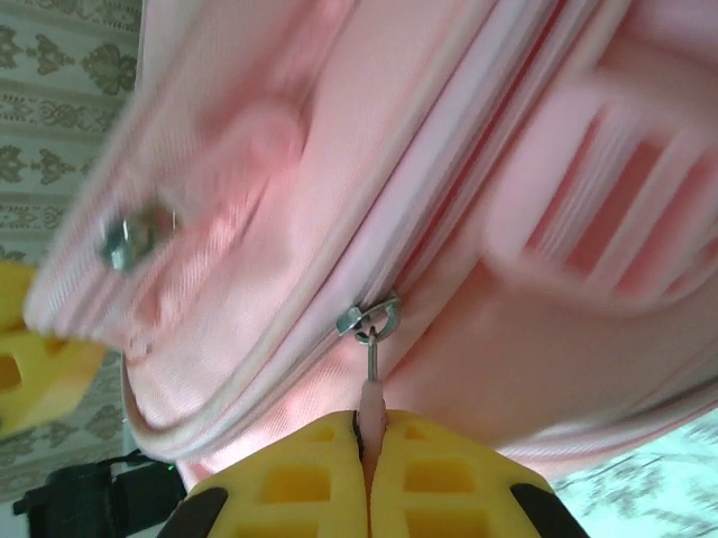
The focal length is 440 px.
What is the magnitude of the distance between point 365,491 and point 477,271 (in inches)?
2.09

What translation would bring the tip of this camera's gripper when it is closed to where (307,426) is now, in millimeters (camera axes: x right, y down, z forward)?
(-12, -5, -9)

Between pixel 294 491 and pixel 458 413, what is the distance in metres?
0.047

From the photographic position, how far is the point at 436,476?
0.236ft

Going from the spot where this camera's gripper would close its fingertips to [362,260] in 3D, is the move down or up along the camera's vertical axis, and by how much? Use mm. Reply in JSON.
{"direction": "up", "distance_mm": 37}

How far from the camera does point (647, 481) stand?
0.135m

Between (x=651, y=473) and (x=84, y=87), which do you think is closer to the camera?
(x=651, y=473)

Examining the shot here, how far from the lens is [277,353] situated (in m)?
0.098

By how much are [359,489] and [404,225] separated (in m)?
0.048

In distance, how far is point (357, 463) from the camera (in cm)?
6.9

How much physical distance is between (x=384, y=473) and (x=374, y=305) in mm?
35

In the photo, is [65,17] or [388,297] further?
[65,17]

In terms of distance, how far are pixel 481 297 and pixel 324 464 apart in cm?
5.0

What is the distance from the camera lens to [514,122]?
86 millimetres

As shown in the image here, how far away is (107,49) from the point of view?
0.593 metres

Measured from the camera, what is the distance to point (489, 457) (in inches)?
2.76

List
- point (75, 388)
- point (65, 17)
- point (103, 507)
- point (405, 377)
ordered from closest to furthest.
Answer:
point (405, 377)
point (75, 388)
point (103, 507)
point (65, 17)

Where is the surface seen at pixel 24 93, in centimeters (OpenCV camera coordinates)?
(-43.1, -22.3, 55.2)

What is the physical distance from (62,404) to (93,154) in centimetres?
60.4

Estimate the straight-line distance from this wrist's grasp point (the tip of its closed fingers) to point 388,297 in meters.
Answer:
0.030

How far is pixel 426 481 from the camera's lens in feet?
0.236

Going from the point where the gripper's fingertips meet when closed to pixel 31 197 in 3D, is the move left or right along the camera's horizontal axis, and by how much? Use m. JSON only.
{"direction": "left", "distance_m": 0.449}

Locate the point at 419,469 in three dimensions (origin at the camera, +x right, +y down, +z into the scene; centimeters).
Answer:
(0.9, 3.3, 7.1)

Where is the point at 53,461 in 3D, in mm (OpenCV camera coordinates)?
(-500, 312, 701)

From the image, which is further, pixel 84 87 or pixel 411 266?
pixel 84 87

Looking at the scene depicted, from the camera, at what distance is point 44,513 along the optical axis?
15.23 inches

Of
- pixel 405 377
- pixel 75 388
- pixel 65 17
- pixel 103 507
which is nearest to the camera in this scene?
pixel 405 377
